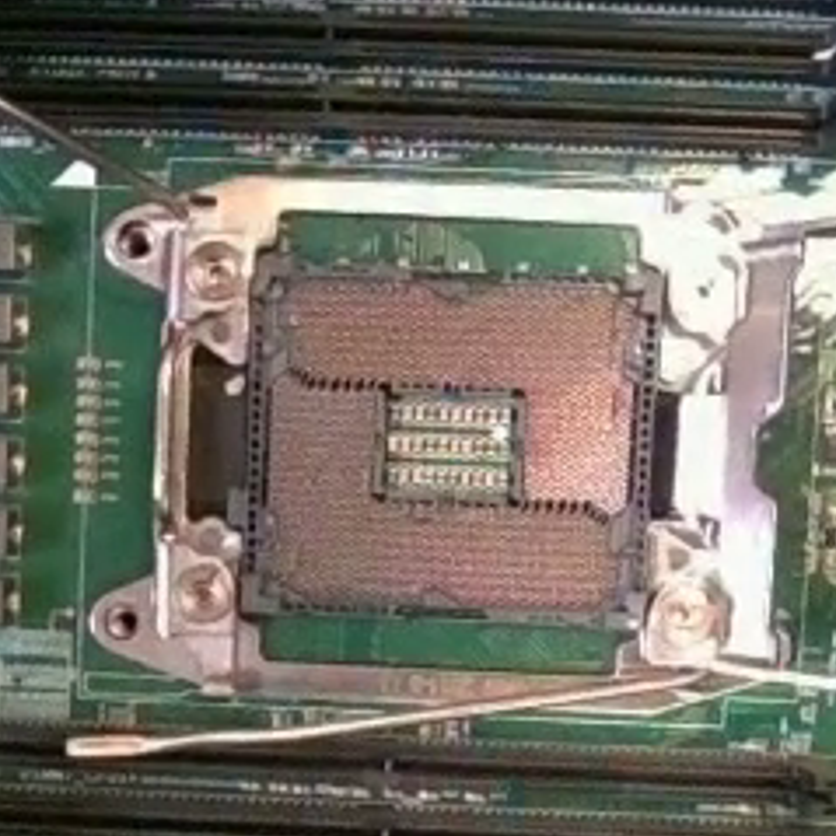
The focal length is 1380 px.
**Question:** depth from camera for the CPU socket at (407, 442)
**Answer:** 7.9 inches or so.

